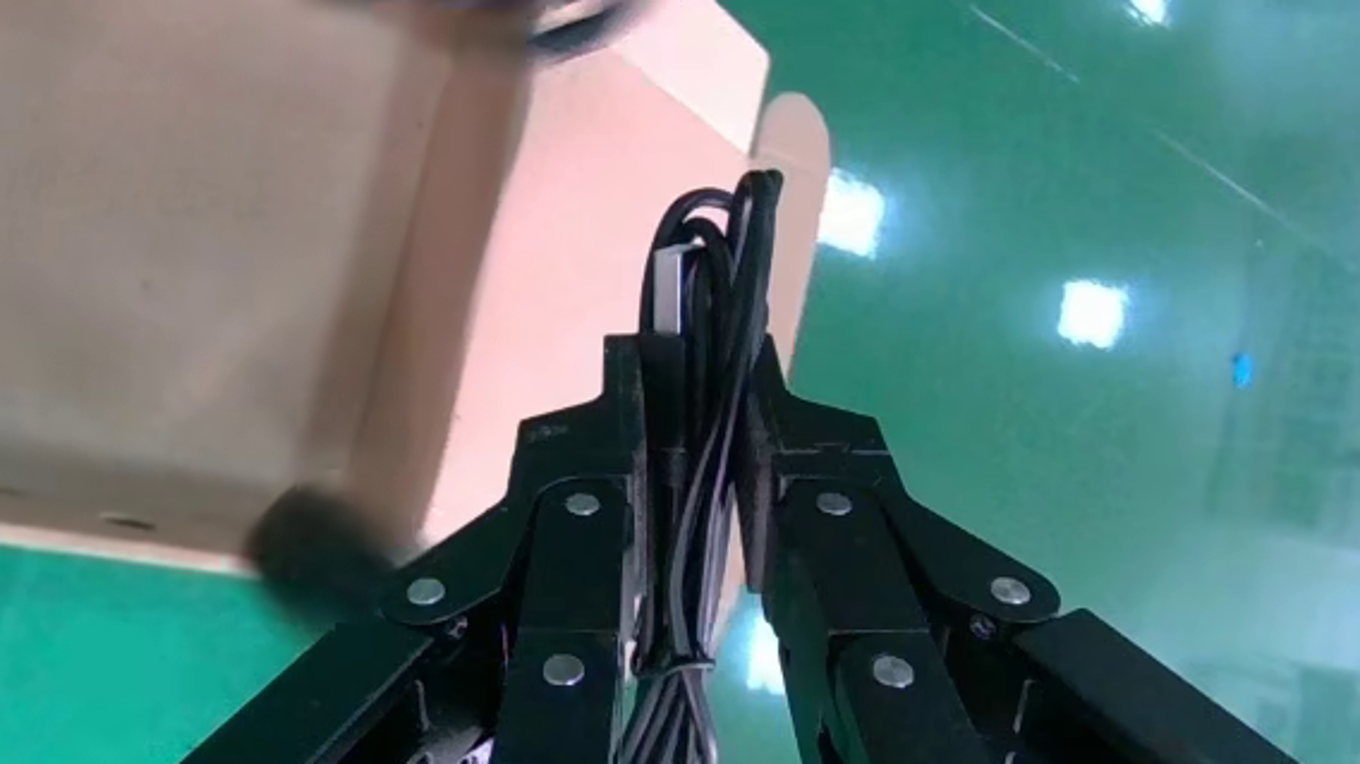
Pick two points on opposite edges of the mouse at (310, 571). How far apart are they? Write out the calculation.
Physical size ≈ 4.2 cm
Edge pixels: (282, 602), (360, 518)
Size in pixels = √((360 - 282)² + (602 - 518)²) = 115 px
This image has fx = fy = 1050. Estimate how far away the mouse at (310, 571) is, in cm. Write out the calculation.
Distance from the camera = focal length · physical size / size in pixels = 1050 · 4.2 / 115 = 38.3 cm
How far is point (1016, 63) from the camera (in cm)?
63.6
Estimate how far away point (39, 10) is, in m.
0.333
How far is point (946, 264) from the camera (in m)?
0.610
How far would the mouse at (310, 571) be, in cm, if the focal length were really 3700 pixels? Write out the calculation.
Distance from the camera = focal length · physical size / size in pixels = 3700 · 4.2 / 115 = 135.1 cm
